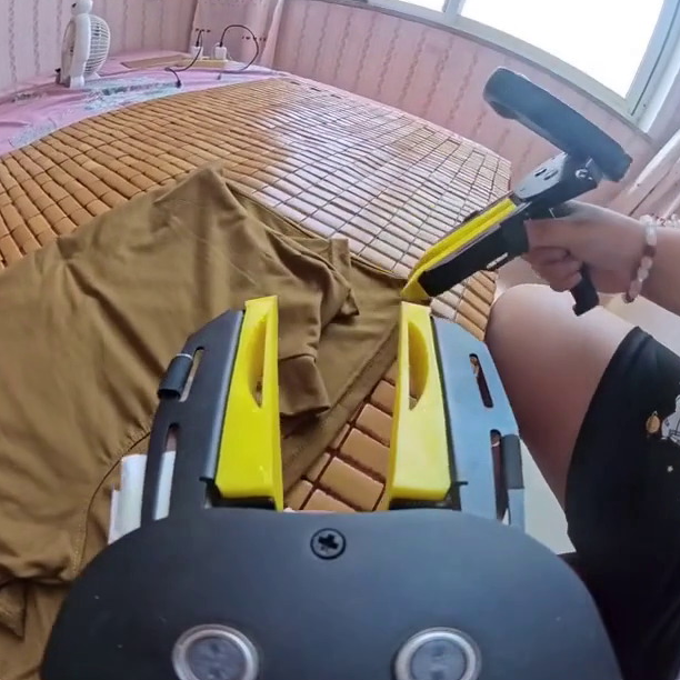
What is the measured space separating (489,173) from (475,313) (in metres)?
0.54

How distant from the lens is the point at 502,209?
205 millimetres

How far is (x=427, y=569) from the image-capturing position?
0.05 meters

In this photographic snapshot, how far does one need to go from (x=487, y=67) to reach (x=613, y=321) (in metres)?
1.49

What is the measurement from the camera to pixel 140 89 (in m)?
0.60

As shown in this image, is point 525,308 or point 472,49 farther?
point 472,49

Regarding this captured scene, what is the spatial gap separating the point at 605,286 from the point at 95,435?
399mm

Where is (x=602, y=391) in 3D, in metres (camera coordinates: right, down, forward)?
(0.242, 0.056, 0.228)

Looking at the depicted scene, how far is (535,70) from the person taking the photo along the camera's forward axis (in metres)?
0.89

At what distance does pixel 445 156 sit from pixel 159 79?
3.094 feet

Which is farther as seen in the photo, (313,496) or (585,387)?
(585,387)

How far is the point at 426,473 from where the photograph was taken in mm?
66

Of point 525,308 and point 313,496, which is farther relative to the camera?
point 525,308

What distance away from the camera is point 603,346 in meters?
0.24

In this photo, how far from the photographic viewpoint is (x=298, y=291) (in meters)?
0.28

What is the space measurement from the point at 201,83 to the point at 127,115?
36.6 cm

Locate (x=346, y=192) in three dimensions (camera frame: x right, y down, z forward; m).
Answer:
(0.009, -0.218, 0.429)

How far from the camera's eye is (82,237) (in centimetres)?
26.6

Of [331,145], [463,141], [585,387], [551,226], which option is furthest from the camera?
[463,141]

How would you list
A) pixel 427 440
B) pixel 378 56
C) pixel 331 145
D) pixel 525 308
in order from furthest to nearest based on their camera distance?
pixel 378 56, pixel 331 145, pixel 525 308, pixel 427 440

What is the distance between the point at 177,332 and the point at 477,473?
23.5 cm

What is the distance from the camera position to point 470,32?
0.90 metres

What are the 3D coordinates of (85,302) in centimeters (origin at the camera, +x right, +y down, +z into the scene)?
(-22.9, -2.6, 22.3)
